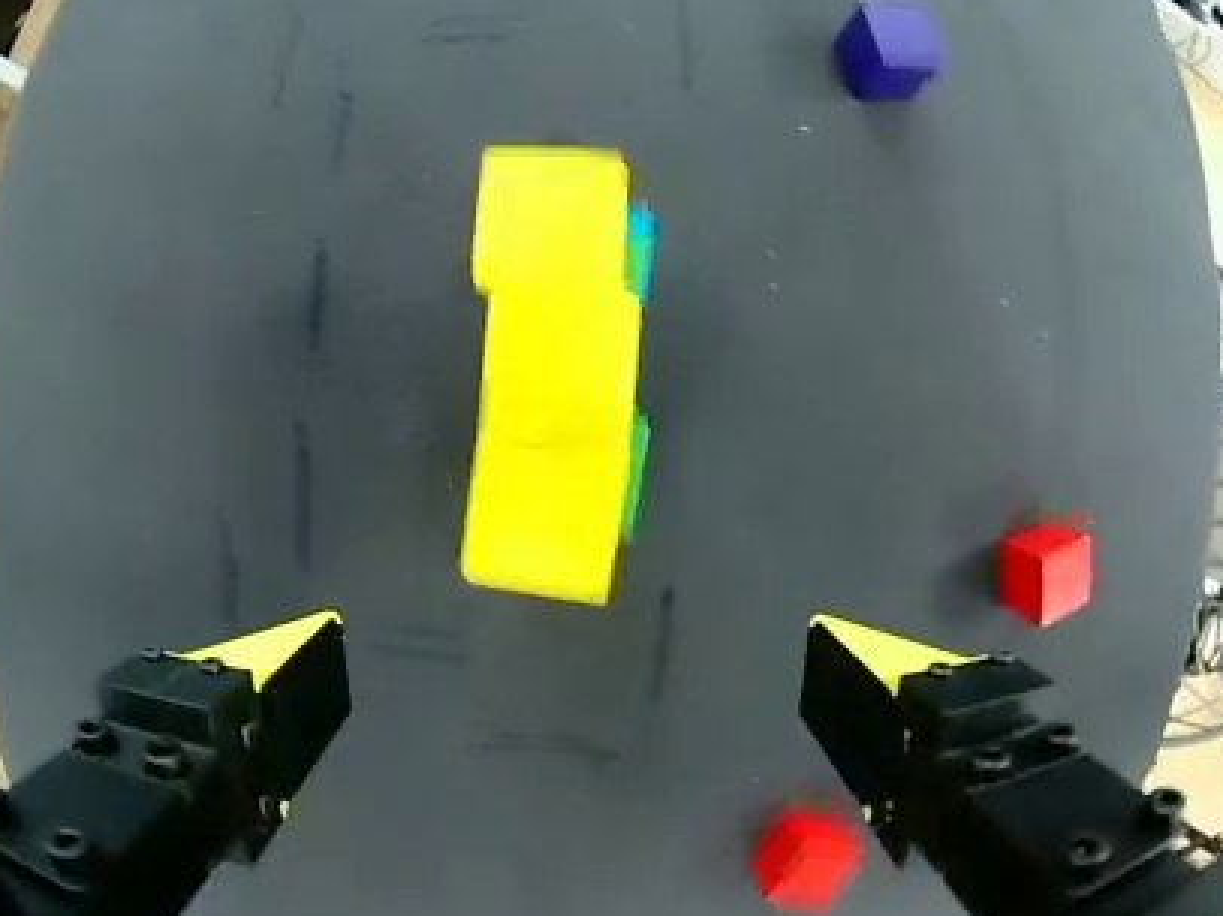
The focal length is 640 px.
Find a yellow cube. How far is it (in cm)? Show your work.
Position in the image: (552, 206)
Edges: (477, 218), (625, 224)
Apparent span = √((625 - 477)² + (224 - 218)²) = 148 px
Actual span ≈ 3.1 cm
Distance from the camera = focal length × actual span / apparent span = 640 × 3.1 / 148 = 13.4 cm
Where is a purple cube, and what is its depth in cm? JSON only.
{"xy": [887, 46], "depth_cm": 18.9}
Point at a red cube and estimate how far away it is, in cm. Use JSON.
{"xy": [1046, 558], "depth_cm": 18.4}
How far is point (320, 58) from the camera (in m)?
0.220
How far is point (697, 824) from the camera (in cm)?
20.9
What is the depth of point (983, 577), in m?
0.212
